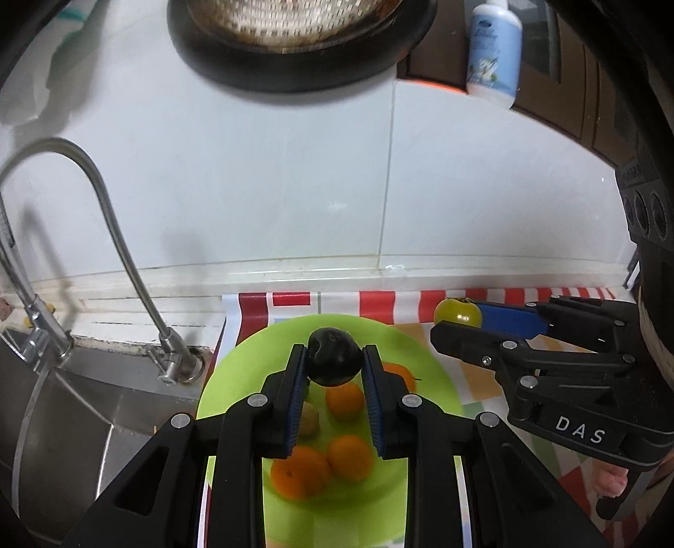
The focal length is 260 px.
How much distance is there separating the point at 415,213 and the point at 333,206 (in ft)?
0.28

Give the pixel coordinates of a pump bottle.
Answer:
(495, 51)

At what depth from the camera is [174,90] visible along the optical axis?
0.490ft

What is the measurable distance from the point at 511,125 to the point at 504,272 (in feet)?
0.63

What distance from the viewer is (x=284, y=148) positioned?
0.20 m

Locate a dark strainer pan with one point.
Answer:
(295, 42)

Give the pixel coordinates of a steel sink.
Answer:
(84,405)

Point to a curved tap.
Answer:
(110,219)

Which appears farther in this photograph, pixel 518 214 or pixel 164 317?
pixel 164 317

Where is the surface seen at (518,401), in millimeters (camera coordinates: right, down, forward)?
(65, 41, 68)

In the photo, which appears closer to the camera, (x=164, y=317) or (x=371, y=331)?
(x=371, y=331)

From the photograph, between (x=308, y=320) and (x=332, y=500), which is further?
(x=308, y=320)

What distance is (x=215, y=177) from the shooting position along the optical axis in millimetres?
213

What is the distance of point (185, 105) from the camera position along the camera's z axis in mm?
162

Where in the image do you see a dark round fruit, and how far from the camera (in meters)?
[334, 356], 0.107 meters

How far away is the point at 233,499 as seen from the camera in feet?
0.13

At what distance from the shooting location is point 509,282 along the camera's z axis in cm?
30.2

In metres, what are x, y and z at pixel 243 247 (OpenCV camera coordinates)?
(-0.098, -0.042, 0.266)

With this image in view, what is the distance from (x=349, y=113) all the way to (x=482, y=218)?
189mm

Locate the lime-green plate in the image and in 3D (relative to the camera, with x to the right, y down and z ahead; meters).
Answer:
(228, 380), at (-0.095, 0.083, 0.207)

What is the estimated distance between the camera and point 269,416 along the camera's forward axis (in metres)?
0.07

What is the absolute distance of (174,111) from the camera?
163 millimetres
